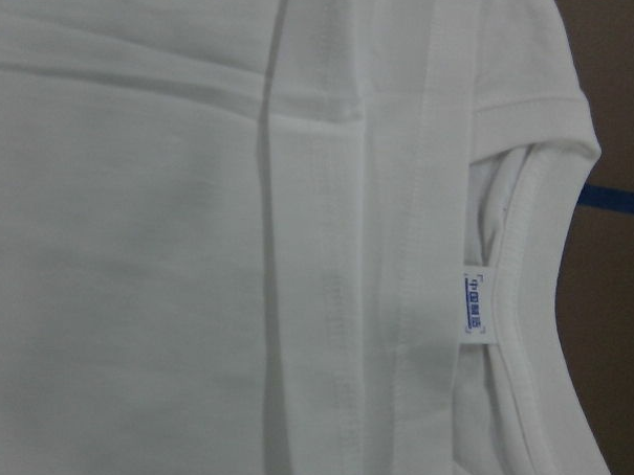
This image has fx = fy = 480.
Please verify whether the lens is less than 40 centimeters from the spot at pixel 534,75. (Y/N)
Y
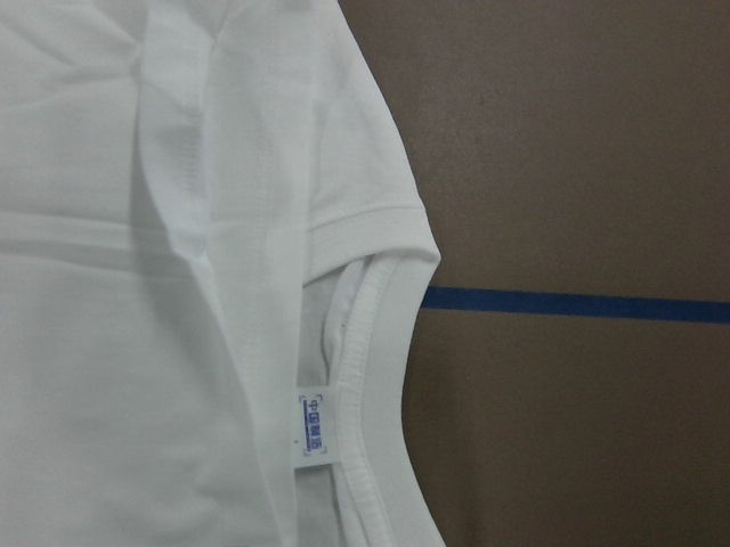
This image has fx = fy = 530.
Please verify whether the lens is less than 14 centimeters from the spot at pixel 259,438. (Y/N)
N
